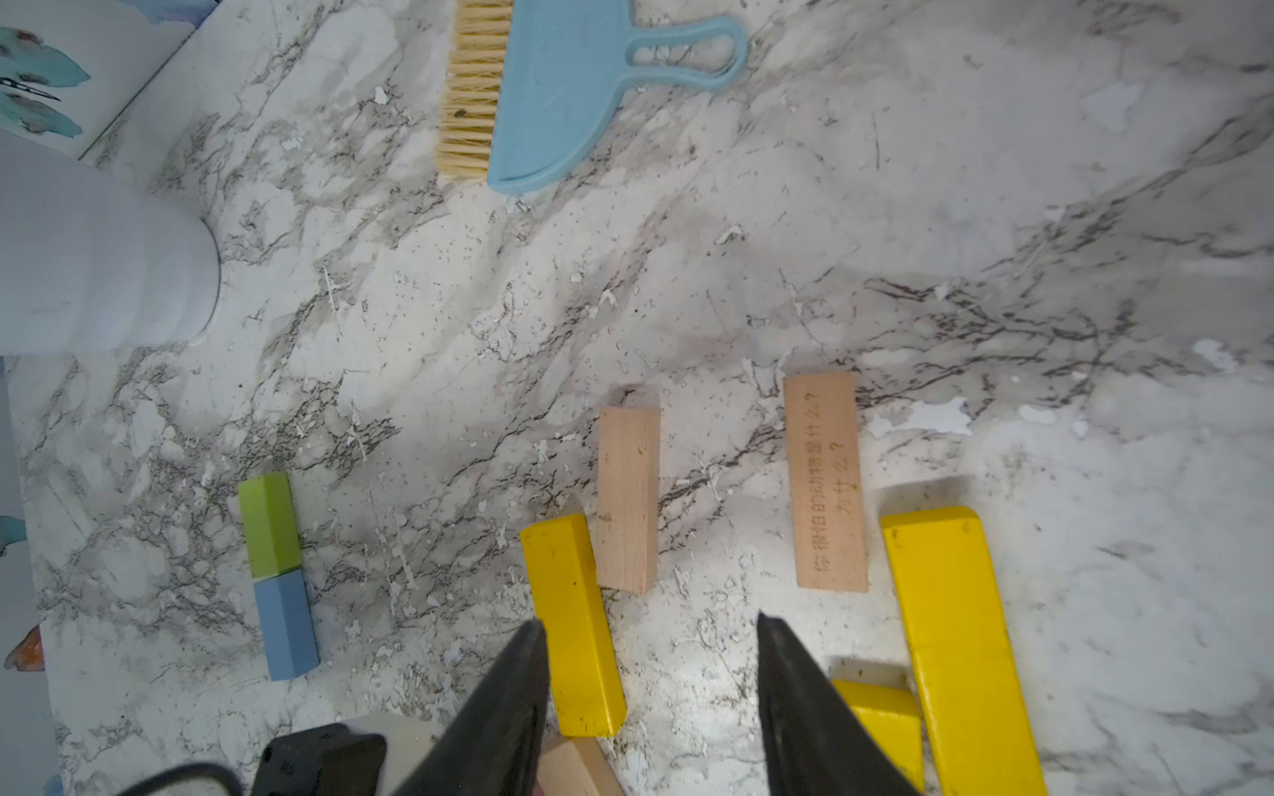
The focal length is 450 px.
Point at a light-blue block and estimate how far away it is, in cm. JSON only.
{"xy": [281, 592], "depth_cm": 28.2}
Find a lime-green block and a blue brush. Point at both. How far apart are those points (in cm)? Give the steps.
Lime-green block: pixel (263, 493), depth: about 28.6 cm
Blue brush: pixel (533, 95), depth: about 21.9 cm
Offset in the image plane: about 27.3 cm
Depth offset = 28.6 - 21.9 = 6.7 cm
Distance = sqrt(offset in the image plane^2 + depth offset^2) = sqrt(27.3^2 + 6.7^2) = 28.1 cm
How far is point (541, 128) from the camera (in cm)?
21.8
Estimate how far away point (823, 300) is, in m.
0.179
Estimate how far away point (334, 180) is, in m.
0.282
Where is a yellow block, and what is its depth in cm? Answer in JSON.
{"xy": [935, 542], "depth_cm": 15.3}
